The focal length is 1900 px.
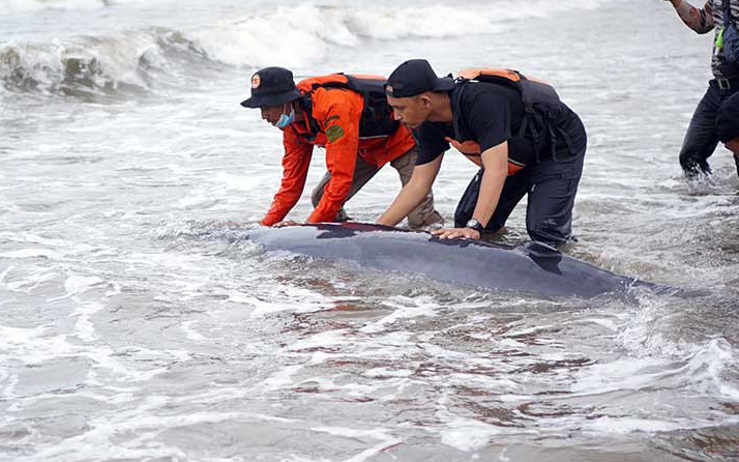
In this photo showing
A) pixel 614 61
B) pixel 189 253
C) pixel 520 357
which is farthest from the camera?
pixel 614 61

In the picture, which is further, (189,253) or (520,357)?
(189,253)

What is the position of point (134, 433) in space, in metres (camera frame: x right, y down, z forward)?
(-0.98, 0.84, 7.86)

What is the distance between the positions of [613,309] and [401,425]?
9.55 feet

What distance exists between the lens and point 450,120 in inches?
467

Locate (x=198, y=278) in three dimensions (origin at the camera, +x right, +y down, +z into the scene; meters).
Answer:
(-1.14, 0.31, 12.66)

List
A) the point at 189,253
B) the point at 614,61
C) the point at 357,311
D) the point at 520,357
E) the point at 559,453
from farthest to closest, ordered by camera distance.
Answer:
the point at 614,61, the point at 189,253, the point at 357,311, the point at 520,357, the point at 559,453

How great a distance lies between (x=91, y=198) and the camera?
17.7 m

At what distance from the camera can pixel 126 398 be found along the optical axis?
28.3 ft

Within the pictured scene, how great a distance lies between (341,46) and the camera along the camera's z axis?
5105cm

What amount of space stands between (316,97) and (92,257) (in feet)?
6.57

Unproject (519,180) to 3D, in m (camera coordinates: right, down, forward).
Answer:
(1.07, -0.36, 13.56)

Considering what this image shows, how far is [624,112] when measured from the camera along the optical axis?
83.8 ft

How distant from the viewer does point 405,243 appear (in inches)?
481

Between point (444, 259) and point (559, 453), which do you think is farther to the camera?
point (444, 259)

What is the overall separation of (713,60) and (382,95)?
3138mm

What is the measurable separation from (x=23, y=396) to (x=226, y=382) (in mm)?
947

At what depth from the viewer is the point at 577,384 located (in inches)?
341

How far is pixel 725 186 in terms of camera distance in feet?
56.9

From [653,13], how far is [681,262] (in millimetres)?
45452

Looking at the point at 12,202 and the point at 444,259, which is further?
the point at 12,202

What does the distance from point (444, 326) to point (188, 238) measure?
4.43 m

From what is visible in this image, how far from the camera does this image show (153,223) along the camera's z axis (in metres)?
15.9
